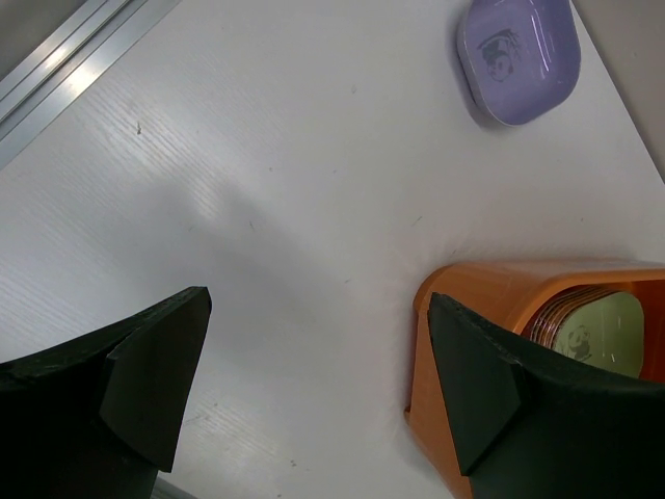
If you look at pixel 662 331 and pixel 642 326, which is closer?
pixel 642 326

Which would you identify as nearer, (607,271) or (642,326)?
(607,271)

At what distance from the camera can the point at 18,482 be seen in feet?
0.215

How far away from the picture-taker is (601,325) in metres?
0.495

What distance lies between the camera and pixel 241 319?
1.315 feet

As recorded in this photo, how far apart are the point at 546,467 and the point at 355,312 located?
0.376 meters

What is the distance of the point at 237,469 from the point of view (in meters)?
0.428

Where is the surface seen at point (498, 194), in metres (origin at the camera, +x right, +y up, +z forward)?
(0.197, 0.069, 0.484)

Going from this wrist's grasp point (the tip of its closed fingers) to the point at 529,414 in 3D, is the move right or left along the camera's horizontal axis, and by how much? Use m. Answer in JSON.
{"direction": "right", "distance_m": 0.041}

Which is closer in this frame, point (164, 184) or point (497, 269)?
point (164, 184)

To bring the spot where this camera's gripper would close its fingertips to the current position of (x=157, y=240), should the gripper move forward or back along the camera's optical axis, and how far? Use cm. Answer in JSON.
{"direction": "forward", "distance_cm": 21.3}

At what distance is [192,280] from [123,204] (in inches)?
3.50

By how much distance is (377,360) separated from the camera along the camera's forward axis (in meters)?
0.464

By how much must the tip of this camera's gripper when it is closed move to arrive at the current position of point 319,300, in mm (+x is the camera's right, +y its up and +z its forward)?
(-8, -33, 277)

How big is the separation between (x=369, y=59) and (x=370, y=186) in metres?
0.124

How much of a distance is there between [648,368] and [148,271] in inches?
24.49

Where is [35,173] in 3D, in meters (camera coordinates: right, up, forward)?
(-0.237, 0.064, 0.323)

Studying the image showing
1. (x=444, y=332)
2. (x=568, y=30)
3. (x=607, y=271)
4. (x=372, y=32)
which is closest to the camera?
(x=444, y=332)

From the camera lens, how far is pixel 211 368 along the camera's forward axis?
15.70 inches

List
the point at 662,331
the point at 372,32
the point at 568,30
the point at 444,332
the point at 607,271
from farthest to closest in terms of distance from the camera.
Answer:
1. the point at 662,331
2. the point at 568,30
3. the point at 372,32
4. the point at 607,271
5. the point at 444,332

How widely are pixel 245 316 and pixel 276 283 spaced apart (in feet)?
0.146

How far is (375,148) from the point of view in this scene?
41.9 centimetres

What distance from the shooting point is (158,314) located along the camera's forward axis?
11.2cm

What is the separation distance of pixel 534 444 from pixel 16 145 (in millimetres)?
396

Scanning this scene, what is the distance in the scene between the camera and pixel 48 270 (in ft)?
1.106

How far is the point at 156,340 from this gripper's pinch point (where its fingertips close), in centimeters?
5.9

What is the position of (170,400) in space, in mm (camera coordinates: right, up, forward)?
(-47, -43, 117)
